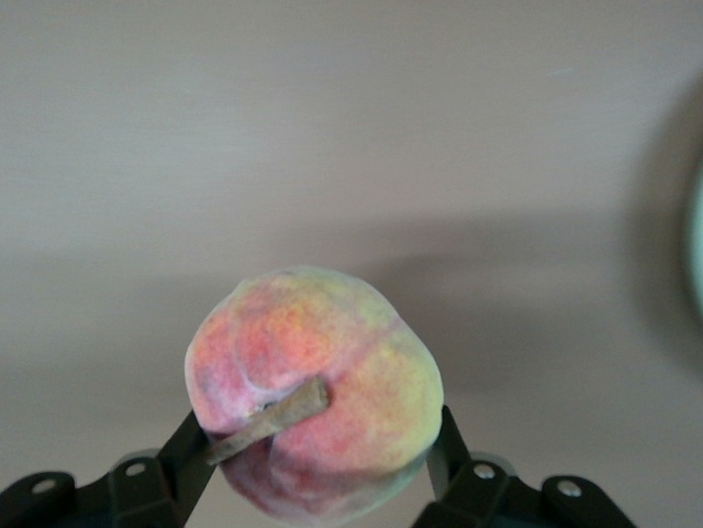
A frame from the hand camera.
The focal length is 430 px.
**Question:** Between the peach located at column 313, row 381 and the surface at column 193, row 256, how far is it?
a) 26.5 centimetres b) 15.8 centimetres
**Answer:** b

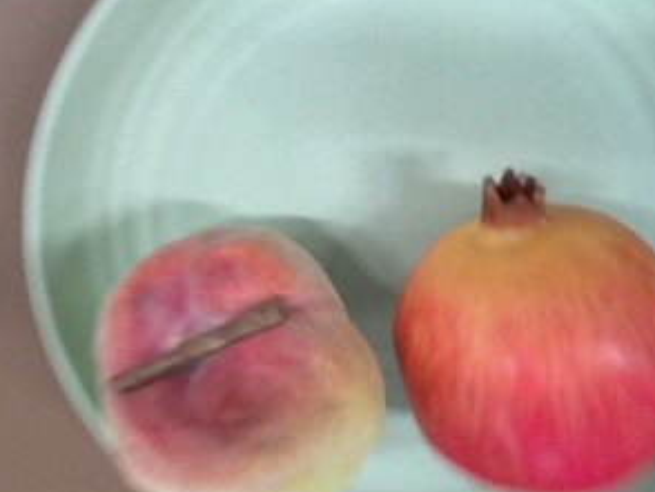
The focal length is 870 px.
**Question:** Between the peach-coloured fruit located at column 241, row 375 and the red fruit located at column 544, row 350, how far is it?
a) 3.0 centimetres b) 11.7 centimetres c) 4.7 centimetres d) 7.4 centimetres
**Answer:** d

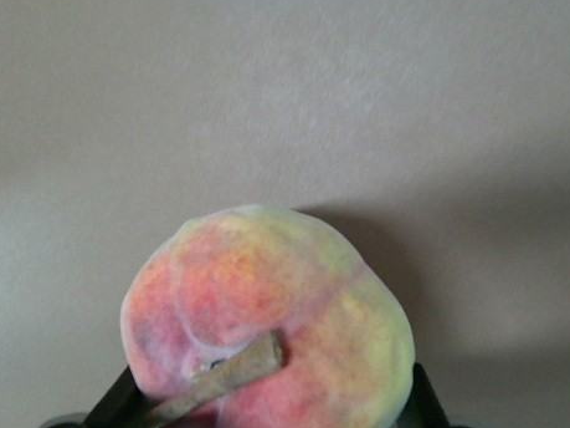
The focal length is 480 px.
**Question:** Between the surface at column 538, row 291 and the surface at column 112, row 110, how far is it?
a) 10.1 centimetres b) 16.5 centimetres
**Answer:** b

